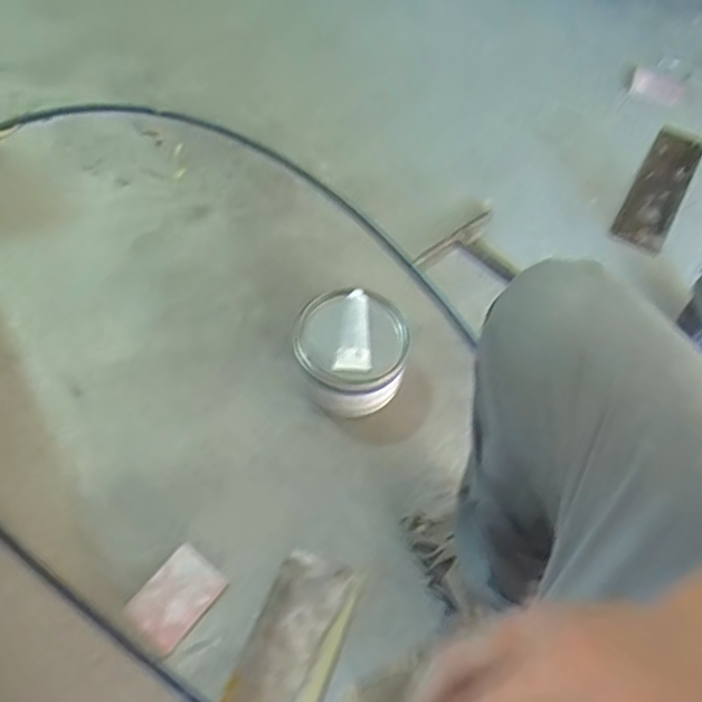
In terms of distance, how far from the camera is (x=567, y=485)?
0.43 meters

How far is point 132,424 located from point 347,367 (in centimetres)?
29.4

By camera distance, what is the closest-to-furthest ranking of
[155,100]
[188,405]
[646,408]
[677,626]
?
[677,626]
[646,408]
[188,405]
[155,100]

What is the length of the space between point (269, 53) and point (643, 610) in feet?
3.63

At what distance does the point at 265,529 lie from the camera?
2.676 feet

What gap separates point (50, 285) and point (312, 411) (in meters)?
0.44

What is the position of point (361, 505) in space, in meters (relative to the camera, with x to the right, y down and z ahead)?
(0.014, 0.197, 0.822)

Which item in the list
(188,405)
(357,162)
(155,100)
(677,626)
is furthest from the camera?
(155,100)

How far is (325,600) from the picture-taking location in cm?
76.4

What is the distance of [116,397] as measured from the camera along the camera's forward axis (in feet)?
2.85

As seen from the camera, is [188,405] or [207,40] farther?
[207,40]

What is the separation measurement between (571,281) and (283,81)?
89.1 centimetres

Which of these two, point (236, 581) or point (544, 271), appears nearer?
point (544, 271)

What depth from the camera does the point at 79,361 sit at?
0.90 m

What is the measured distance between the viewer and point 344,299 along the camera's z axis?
0.86 metres

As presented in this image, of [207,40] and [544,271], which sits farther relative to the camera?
[207,40]

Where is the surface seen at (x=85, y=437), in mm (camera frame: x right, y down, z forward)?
(-345, 113, 841)

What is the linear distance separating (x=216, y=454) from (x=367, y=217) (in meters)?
0.45

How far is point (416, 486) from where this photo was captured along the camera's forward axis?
0.80 meters

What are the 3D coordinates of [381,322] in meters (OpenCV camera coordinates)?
(0.040, -0.037, 0.842)

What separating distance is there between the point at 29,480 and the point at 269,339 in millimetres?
357

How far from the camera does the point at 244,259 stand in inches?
38.20

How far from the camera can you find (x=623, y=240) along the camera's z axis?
110.2 centimetres
